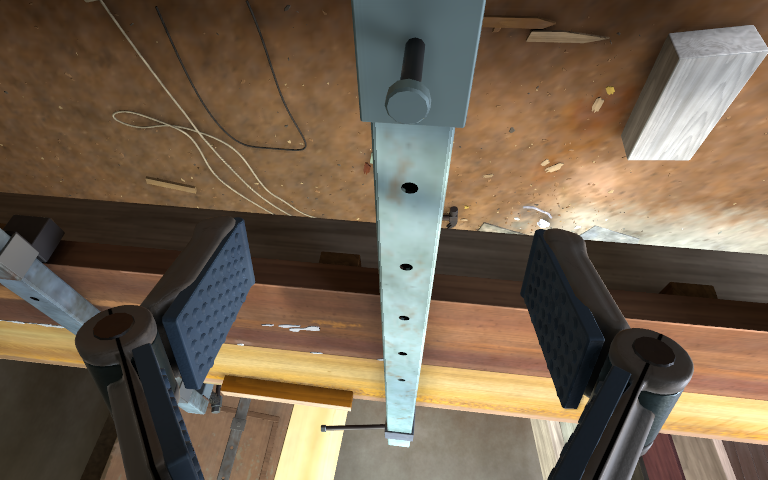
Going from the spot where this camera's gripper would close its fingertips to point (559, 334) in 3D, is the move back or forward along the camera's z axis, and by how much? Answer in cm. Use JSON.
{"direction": "back", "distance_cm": 2.5}

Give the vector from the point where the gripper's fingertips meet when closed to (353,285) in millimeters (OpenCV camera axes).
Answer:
(-36, 45, 381)

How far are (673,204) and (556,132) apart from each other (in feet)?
1.71

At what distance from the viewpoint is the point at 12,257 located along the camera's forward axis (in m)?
0.49

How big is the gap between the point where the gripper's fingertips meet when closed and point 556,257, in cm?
4.8

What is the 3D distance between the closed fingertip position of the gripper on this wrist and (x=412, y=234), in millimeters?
190

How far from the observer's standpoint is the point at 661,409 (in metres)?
0.09

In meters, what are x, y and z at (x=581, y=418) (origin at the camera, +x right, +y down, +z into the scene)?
(0.035, 0.032, 0.081)

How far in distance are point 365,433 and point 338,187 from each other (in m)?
2.42

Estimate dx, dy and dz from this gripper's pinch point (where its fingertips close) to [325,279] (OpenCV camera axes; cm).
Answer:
(-6.8, 3.8, 38.6)

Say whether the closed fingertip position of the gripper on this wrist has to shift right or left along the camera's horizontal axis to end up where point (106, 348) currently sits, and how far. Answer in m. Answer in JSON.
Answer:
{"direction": "left", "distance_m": 0.056}

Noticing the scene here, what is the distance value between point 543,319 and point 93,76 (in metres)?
1.58

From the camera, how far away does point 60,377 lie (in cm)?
288.0

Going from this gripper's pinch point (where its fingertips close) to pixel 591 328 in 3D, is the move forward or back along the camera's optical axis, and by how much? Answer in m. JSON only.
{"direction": "back", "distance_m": 0.038}

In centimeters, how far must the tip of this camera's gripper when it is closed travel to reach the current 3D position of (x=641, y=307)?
46.1

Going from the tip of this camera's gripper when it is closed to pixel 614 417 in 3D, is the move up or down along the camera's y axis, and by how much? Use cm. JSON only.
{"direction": "down", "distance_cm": 2.4}

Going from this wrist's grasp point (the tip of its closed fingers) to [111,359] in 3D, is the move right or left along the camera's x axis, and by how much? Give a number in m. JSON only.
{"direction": "left", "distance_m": 0.055}

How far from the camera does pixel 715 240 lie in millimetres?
1603

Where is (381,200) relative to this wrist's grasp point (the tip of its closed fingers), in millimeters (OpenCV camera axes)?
(-2, -33, 161)

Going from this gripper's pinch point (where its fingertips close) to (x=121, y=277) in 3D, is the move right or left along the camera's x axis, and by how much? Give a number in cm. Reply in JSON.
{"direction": "left", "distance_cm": 31.9}
